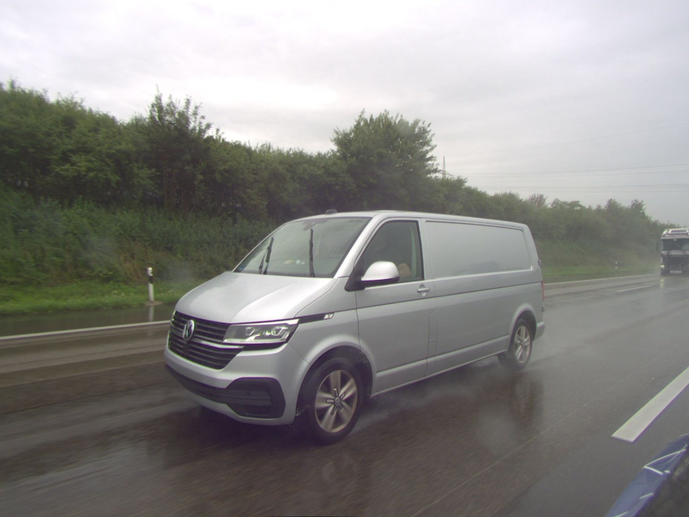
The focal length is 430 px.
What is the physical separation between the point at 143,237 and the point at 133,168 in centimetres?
308

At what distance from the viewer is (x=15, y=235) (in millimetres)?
13350

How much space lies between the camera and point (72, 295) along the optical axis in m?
11.5

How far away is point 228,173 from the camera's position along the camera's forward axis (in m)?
20.6

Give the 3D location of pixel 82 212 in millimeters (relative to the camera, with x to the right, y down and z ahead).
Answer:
(-10030, -1711, 15683)

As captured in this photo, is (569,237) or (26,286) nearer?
(26,286)

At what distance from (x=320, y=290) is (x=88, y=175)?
644 inches

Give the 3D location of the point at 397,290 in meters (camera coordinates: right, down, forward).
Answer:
(0.48, 0.28, 3.93)

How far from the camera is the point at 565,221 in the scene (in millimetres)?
51681

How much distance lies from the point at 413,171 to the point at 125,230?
1950 cm

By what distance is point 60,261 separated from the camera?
13794 millimetres

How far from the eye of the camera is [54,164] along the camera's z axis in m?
15.4

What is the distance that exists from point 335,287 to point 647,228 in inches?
3497

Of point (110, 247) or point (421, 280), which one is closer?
point (421, 280)

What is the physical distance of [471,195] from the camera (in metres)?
36.1

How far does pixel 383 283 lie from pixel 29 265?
546 inches

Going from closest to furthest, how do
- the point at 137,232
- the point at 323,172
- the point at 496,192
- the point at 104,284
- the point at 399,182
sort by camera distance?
1. the point at 104,284
2. the point at 137,232
3. the point at 323,172
4. the point at 399,182
5. the point at 496,192

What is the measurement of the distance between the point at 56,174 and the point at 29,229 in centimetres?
314

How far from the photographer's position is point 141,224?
17952mm

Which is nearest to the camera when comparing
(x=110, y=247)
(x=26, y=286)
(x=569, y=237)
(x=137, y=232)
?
(x=26, y=286)

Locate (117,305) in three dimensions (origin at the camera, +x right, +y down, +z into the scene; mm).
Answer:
(-6578, 1310, 11957)

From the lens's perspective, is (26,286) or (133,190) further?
(133,190)

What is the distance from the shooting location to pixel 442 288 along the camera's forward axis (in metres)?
4.36
